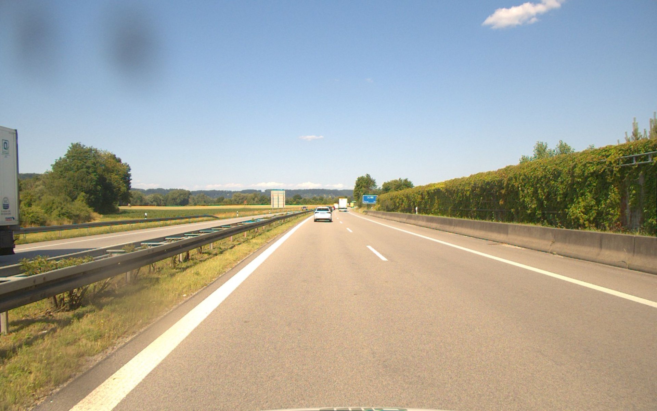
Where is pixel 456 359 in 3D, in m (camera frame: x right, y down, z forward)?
(1.29, 1.57, 5.78)

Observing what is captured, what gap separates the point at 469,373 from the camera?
17.4ft

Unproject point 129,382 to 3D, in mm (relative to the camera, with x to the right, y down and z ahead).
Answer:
(-1842, 1552, 4985)

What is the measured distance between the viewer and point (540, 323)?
24.8ft

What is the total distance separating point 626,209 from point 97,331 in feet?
57.6

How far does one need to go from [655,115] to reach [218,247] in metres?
17.5

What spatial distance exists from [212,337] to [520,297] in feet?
18.8

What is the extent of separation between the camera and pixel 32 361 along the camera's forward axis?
5.44m

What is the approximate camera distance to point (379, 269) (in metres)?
13.9

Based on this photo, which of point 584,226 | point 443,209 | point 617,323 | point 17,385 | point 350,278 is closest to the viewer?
point 17,385

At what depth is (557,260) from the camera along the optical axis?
16565 mm

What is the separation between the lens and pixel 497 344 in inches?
252

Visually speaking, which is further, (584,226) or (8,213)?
(584,226)

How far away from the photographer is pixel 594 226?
805 inches

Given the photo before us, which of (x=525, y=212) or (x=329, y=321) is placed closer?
(x=329, y=321)

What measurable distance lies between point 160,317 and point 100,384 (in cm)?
293

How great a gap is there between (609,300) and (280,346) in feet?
21.0

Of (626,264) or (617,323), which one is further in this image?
(626,264)

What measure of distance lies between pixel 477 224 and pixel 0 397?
2743 centimetres

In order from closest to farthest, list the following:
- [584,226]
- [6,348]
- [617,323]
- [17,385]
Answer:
[17,385]
[6,348]
[617,323]
[584,226]

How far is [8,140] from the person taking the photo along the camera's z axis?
16.9 metres

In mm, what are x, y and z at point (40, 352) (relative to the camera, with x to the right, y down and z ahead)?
(-3117, 1524, 5877)

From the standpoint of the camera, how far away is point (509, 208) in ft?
97.7
